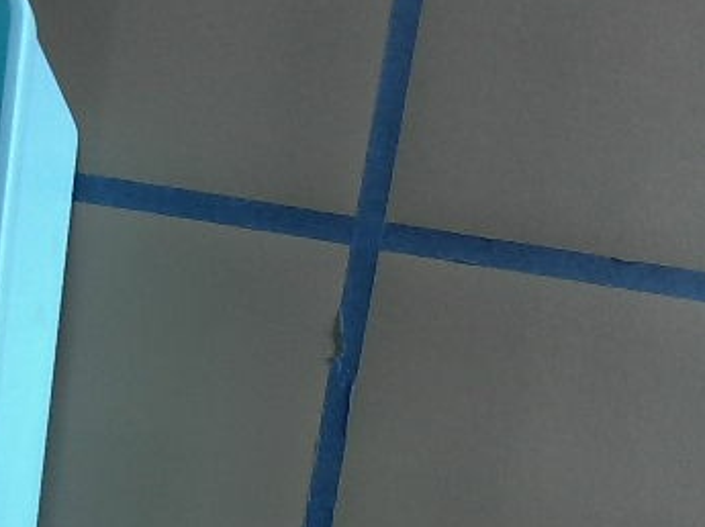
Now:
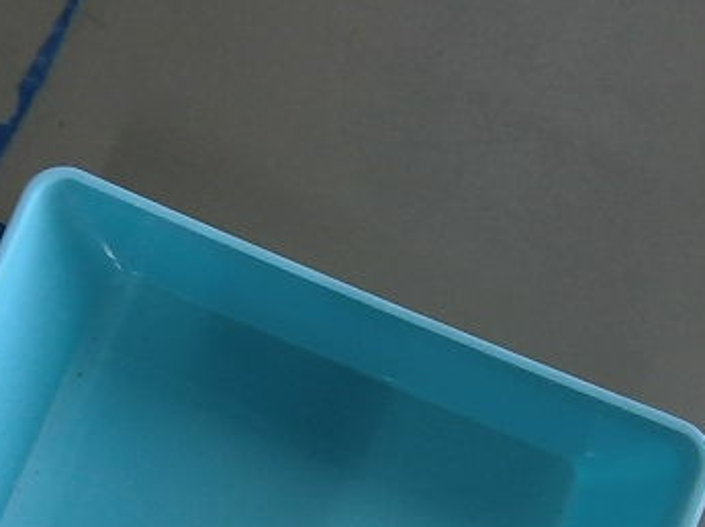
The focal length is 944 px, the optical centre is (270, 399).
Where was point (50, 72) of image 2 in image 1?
out of view
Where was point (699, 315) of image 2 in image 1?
out of view
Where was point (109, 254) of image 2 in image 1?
out of view
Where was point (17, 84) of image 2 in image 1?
out of view
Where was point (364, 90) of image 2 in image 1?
out of view
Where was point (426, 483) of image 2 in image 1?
out of view
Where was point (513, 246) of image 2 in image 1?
out of view
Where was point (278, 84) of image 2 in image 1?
out of view
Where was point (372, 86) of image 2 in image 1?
out of view
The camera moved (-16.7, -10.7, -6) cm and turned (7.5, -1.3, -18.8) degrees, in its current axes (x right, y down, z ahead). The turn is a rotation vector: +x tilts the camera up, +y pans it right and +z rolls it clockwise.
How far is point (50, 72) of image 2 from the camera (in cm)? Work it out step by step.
In image 1: out of view, so can't triangulate
Depth: about 43.7 cm
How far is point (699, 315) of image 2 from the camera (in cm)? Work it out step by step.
In image 1: out of view, so can't triangulate
Depth: about 41.7 cm
